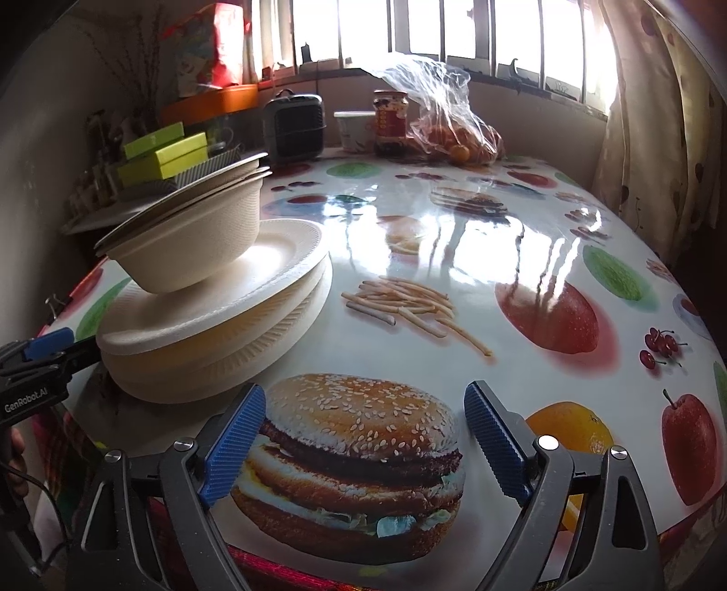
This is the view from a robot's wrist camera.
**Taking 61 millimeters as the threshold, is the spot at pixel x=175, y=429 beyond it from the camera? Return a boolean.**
true

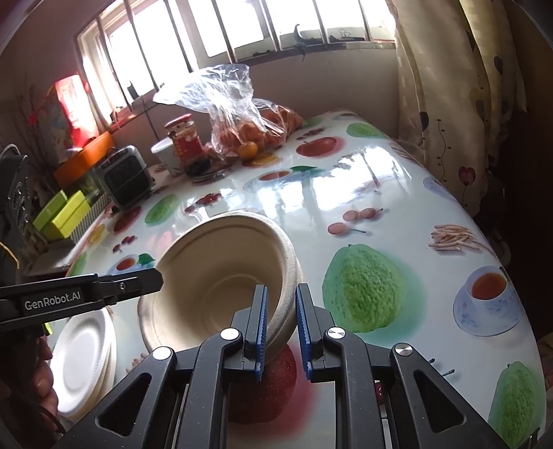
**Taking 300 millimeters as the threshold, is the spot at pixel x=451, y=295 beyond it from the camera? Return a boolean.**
false

